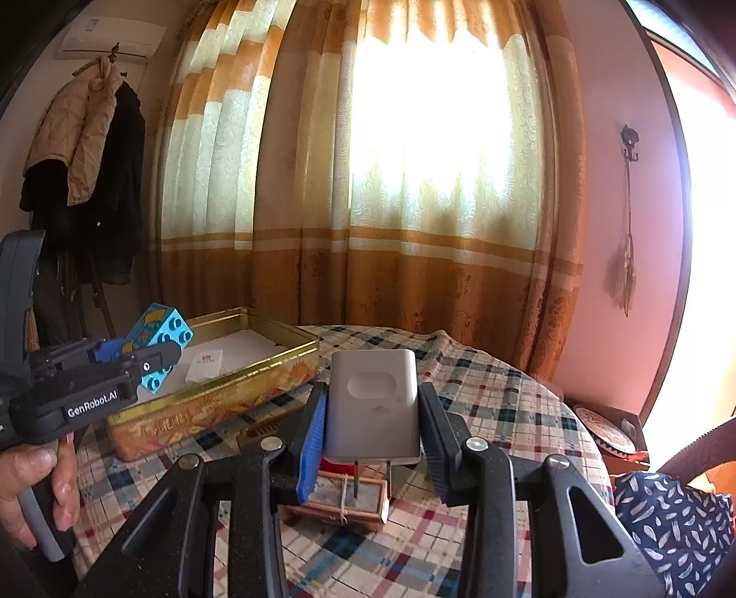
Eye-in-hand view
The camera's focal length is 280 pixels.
Input: How far does the smooth grey plug adapter near (374, 405) lie from the point of view of this shot, in cm?
Output: 10.4
Input: Is the smooth grey plug adapter near (374, 405)'s width bigger than 2 centimeters?
Output: Yes
Input: How far back from the lens is the checked tablecloth near (506, 405), in cm?
Output: 30.6
